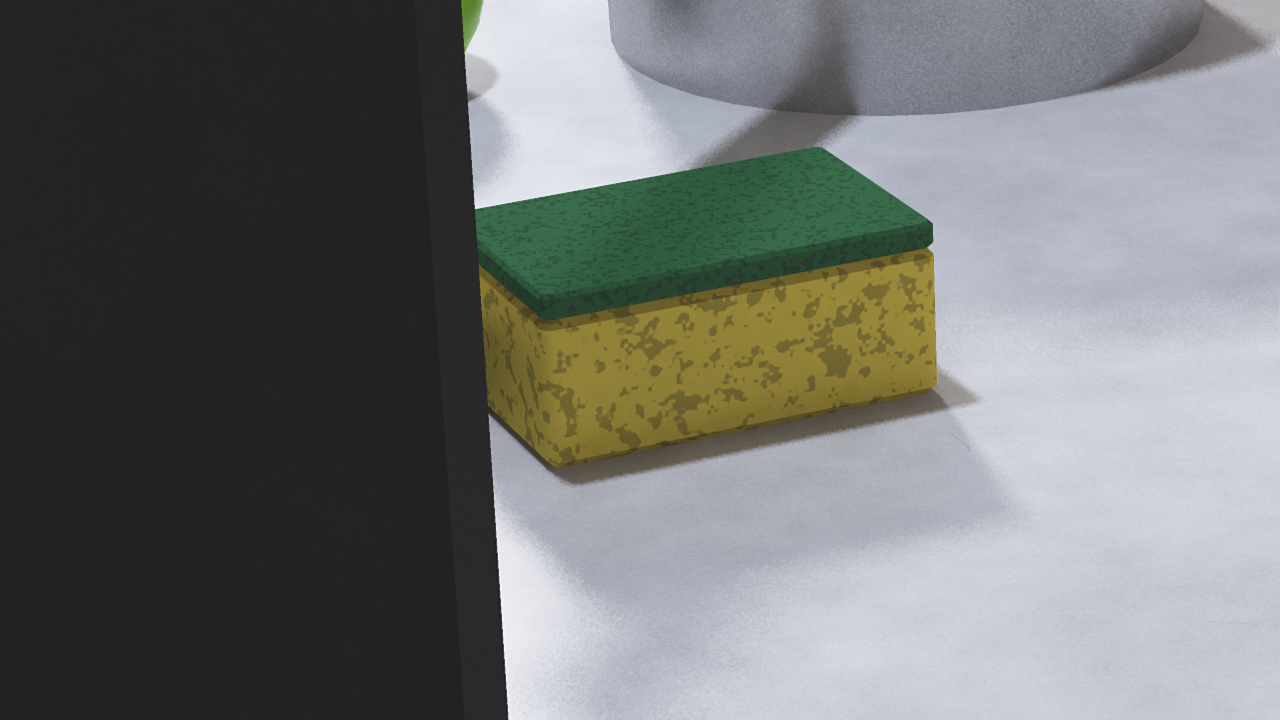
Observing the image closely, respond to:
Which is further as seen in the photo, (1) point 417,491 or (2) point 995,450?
(2) point 995,450

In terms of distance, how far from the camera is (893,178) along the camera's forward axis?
113.9 centimetres

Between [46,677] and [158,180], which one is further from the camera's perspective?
[46,677]

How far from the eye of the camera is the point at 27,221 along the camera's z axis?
610 millimetres

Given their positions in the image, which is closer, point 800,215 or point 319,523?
point 319,523

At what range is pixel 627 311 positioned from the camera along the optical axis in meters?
0.967

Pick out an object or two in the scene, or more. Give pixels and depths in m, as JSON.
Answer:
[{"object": "sponge", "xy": [702, 304], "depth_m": 0.973}]

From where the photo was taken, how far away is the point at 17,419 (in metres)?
0.626

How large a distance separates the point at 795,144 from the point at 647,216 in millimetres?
172

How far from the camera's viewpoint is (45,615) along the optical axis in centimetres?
63.5

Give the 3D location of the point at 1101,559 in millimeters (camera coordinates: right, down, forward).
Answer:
(94, 41, 917)

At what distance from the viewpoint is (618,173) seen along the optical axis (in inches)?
45.37

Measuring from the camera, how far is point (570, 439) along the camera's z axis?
97.1 centimetres

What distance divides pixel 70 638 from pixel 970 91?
1.918 ft

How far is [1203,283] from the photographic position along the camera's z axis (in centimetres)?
105.9

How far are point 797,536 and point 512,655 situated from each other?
0.077 metres

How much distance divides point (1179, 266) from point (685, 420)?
0.153m

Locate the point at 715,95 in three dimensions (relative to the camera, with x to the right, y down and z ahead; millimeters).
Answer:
(20, -71, 1203)
